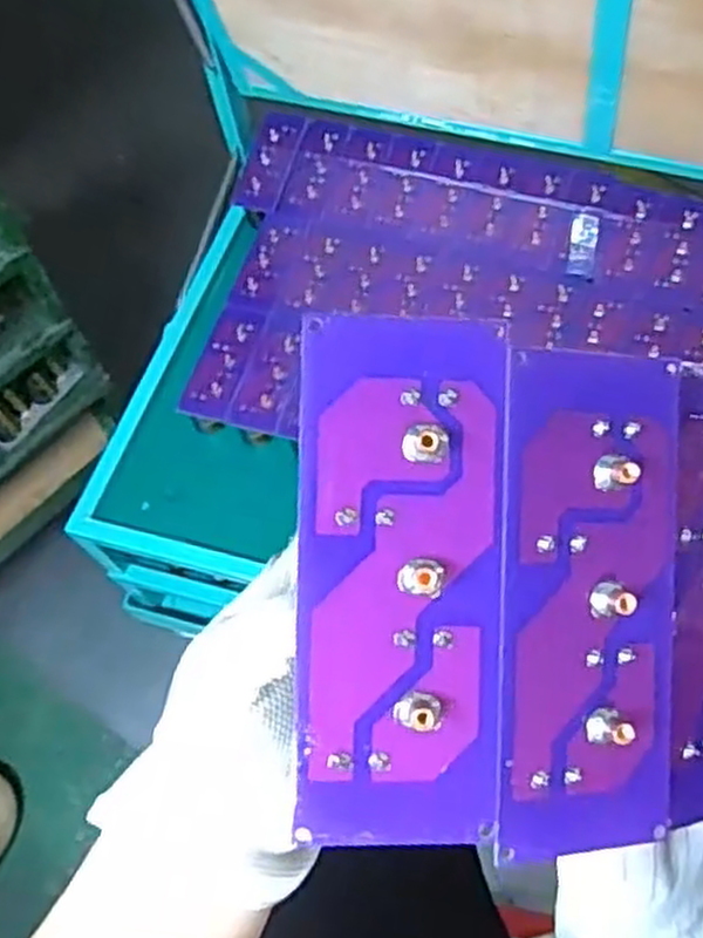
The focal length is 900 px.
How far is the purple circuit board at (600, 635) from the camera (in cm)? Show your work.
Opposite edges: (590, 353), (581, 853)
True size ~ 13.8 cm
Apparent size = sqrt((590 - 581)**2 + (853 - 353)**2) = 500 px
Distance from the camera = focal length * true size / apparent size = 900 * 13.8 / 500 = 24.8 cm
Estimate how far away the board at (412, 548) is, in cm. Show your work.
Opposite edges: (405, 317), (395, 846)
True size ~ 13.9 cm
Apparent size = sqrt((405 - 395)**2 + (846 - 317)**2) = 529 px
Distance from the camera = focal length * true size / apparent size = 900 * 13.9 / 529 = 23.6 cm
